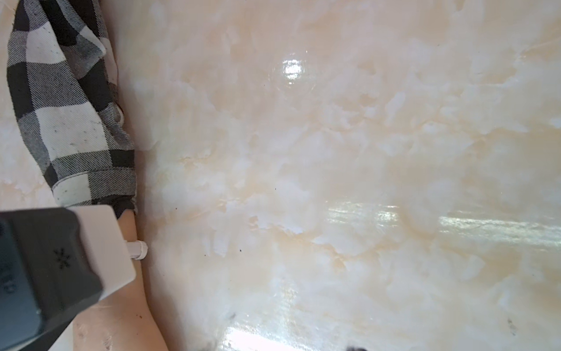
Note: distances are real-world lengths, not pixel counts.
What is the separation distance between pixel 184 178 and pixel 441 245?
181 millimetres

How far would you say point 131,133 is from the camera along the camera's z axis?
0.854 ft

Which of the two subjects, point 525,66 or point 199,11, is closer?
point 525,66

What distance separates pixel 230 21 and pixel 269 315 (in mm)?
201

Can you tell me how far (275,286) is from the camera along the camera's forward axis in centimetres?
19.3

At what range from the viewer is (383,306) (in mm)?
167

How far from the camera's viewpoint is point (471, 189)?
159 millimetres

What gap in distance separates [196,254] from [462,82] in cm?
19.8

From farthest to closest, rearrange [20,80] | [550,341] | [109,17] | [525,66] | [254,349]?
[109,17], [20,80], [254,349], [525,66], [550,341]

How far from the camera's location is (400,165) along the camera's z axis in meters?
0.174

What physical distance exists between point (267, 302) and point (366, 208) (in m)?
0.087

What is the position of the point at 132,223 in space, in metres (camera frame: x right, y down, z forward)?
(-0.119, 0.037, 0.233)

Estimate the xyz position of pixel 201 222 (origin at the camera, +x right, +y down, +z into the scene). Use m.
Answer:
(-0.060, 0.034, 0.222)

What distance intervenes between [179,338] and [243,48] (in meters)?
0.210

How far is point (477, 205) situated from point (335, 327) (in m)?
0.101

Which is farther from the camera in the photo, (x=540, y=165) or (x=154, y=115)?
(x=154, y=115)

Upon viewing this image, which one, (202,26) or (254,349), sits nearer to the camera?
(254,349)

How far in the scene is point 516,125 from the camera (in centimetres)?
15.6

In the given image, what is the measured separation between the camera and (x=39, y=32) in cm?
22.3

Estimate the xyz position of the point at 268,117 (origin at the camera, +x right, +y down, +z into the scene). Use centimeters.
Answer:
(-0.9, -3.7, 21.1)

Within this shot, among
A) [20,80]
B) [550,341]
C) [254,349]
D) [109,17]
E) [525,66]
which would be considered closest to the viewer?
[550,341]

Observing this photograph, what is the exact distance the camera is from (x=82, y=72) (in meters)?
0.236

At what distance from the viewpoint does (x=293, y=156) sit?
0.200 meters
